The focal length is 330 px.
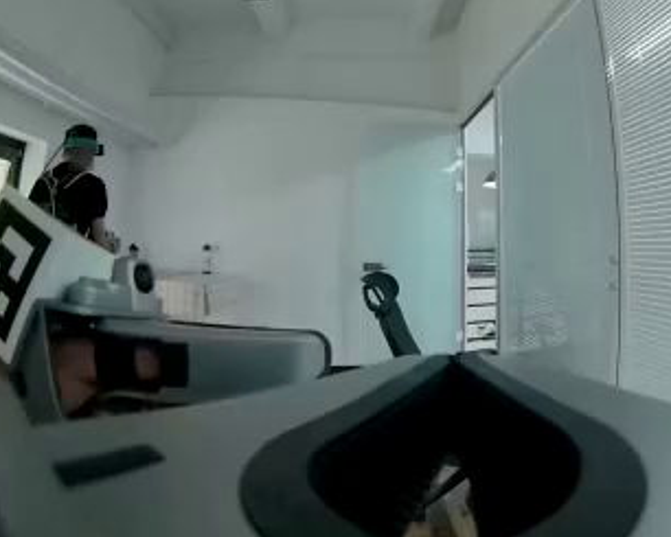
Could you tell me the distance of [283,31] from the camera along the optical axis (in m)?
2.91

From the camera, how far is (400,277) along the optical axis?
2.98m

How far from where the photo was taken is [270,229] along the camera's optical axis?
3.07 metres

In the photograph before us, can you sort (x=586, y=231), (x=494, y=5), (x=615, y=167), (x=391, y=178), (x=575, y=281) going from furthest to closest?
(x=391, y=178)
(x=494, y=5)
(x=575, y=281)
(x=586, y=231)
(x=615, y=167)

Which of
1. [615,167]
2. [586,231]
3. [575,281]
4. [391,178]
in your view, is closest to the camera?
[615,167]

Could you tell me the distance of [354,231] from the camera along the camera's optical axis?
300.0 cm

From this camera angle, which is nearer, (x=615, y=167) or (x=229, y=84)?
(x=615, y=167)

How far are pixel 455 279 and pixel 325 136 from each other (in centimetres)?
180.4

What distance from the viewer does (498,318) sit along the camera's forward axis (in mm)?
2012

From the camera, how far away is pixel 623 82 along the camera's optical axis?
717mm

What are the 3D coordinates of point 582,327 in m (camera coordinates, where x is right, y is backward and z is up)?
(0.974, -1.109, -0.297)

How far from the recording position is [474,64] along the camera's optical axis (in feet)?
7.28

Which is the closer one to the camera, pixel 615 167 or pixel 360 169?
pixel 615 167

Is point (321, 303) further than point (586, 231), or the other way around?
point (321, 303)

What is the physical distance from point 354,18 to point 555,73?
2542 millimetres

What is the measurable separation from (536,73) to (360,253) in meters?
2.08

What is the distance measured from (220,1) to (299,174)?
1905 mm

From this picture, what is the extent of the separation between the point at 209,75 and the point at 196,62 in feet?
0.79

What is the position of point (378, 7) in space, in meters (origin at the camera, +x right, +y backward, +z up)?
(0.233, -2.639, 2.530)

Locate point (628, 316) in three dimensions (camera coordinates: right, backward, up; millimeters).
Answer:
(959, -838, -223)

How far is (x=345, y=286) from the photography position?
3.03 metres

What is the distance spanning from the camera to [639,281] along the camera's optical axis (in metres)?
0.78

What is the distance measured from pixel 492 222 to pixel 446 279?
29.33 inches
